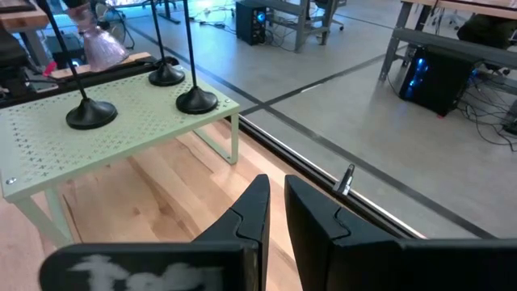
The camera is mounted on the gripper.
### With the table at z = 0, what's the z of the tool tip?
The tips are 11.2 inches up.

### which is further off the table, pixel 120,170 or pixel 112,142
It's pixel 112,142.

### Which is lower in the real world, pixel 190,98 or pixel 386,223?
Pixel 386,223 is lower.

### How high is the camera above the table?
The camera is at 14.5 inches.

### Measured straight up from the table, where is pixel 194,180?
It's 0.0 inches up.

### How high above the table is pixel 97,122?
Its height is 5.7 inches.

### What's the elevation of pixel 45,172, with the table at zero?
It's 5.4 inches up.

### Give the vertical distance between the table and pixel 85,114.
It's 6.0 inches up.

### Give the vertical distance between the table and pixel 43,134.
It's 5.4 inches up.

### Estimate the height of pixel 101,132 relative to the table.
It's 5.4 inches up.

